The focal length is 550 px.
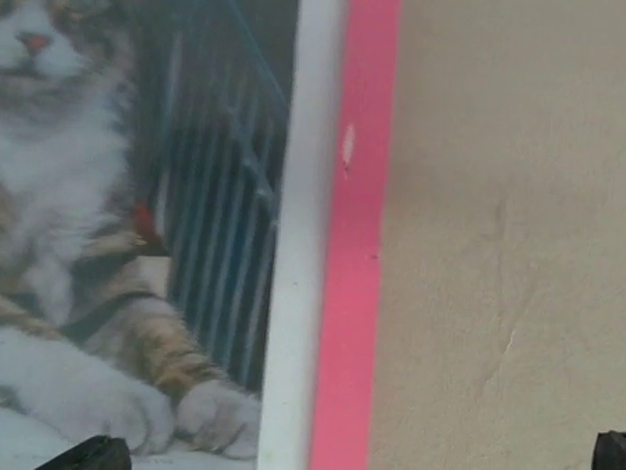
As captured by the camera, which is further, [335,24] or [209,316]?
[335,24]

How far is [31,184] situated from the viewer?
0.22m

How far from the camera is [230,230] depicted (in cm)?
22.2

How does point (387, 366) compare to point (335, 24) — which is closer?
point (387, 366)

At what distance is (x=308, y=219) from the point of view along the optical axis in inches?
8.81

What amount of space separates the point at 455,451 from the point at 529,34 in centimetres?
18.4

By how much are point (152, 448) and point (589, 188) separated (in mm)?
211

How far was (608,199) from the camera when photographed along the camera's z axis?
230mm

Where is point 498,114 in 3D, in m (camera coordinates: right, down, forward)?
(0.081, -0.052, 0.235)

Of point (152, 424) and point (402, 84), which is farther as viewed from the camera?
point (402, 84)

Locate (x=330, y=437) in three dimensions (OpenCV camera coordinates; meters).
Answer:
(0.007, 0.080, 0.209)

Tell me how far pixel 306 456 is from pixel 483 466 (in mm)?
72

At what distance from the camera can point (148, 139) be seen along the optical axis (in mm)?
227

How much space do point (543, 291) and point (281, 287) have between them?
0.11 metres

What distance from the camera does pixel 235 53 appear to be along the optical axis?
0.764ft

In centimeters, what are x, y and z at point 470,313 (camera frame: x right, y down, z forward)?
(6.6, 3.3, 22.0)

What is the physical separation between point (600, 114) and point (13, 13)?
0.825 feet

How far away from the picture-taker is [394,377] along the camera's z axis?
215 mm

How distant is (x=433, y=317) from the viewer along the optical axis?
21.9 centimetres

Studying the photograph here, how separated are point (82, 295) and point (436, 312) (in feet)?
0.46

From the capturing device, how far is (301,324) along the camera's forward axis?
0.712 feet
